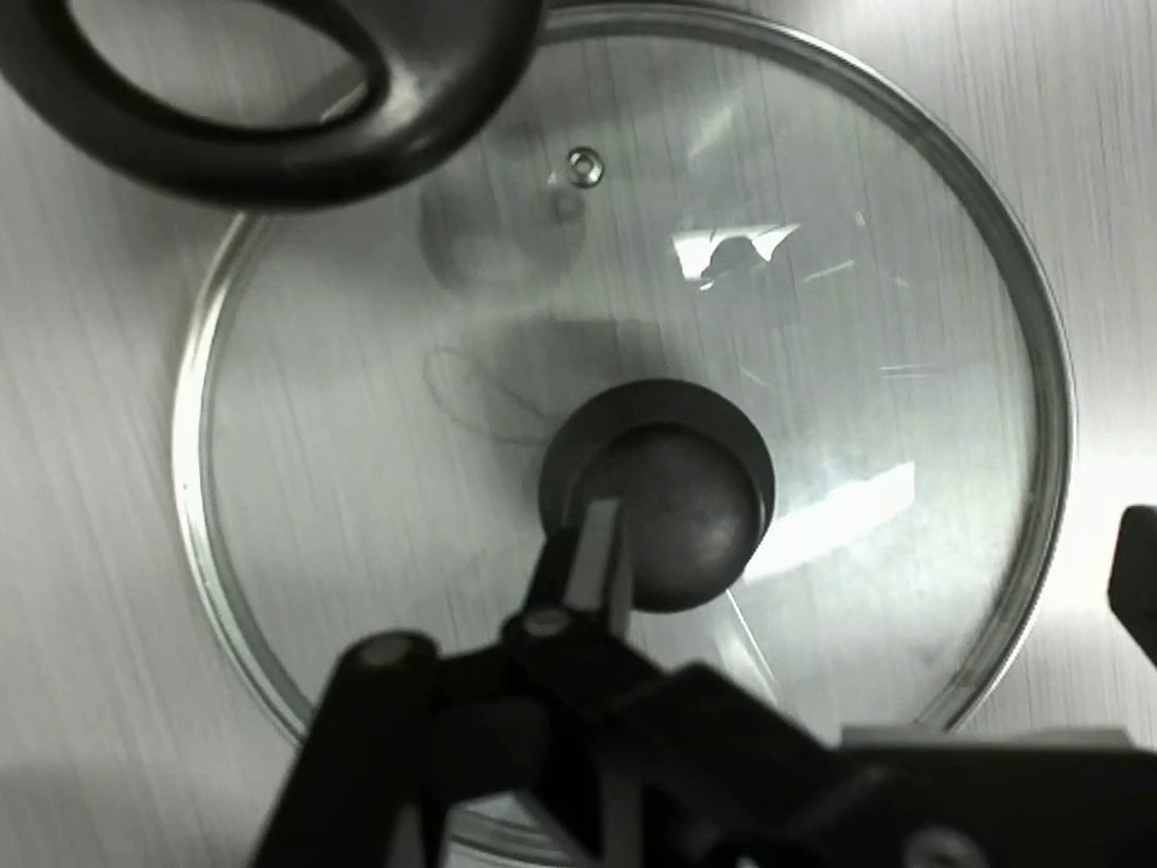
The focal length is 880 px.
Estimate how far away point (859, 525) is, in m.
0.265
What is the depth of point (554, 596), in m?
0.125
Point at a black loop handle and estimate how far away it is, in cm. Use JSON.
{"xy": [441, 50], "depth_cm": 12.8}
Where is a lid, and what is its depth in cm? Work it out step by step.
Position in the image: (709, 221)
Edges: (184, 367), (1064, 374)
Size in the image = sqrt((1064 - 184)**2 + (374 - 367)**2) = 880 px
Real size ~ 24.6 cm
Depth = focal length * real size / size in the image = 880 * 24.6 / 880 = 24.6 cm
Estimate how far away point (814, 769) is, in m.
0.085
